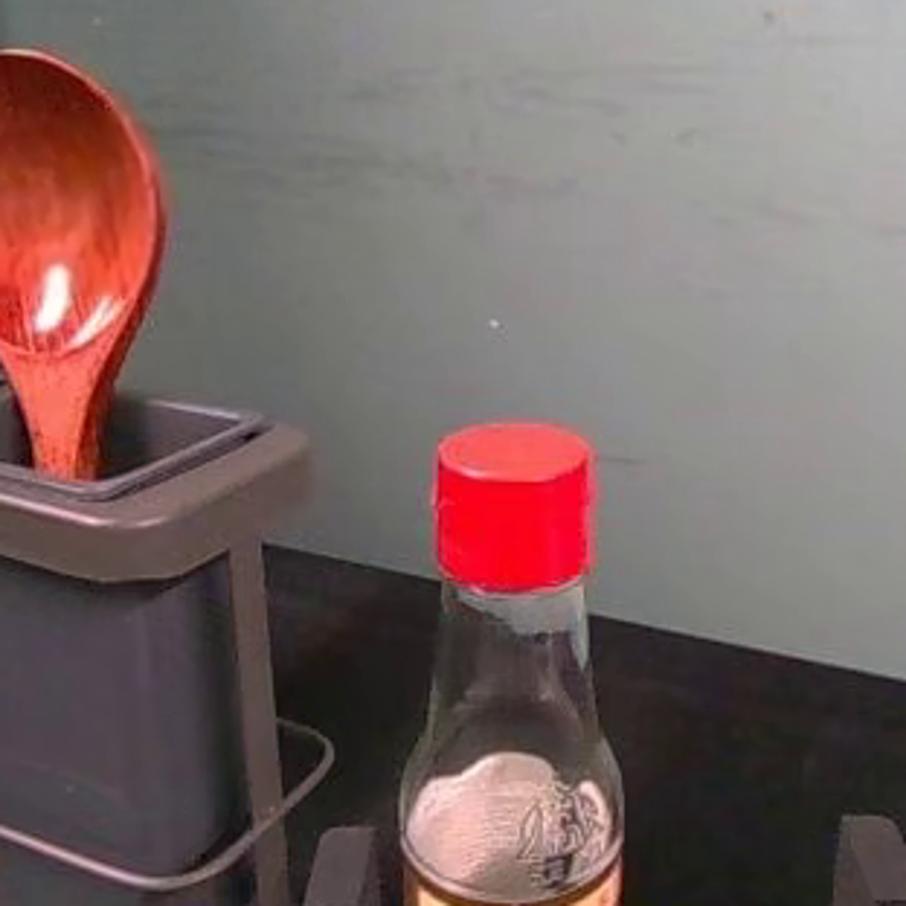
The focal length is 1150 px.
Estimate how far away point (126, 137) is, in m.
0.250
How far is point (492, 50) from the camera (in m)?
0.750
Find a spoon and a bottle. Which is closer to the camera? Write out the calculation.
Spoon: at (45, 251), depth ≈ 26.2 cm
Bottle: at (518, 814), depth ≈ 21.3 cm
Comparison: 21.3 < 26.2
Answer: bottle
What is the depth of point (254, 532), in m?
0.229
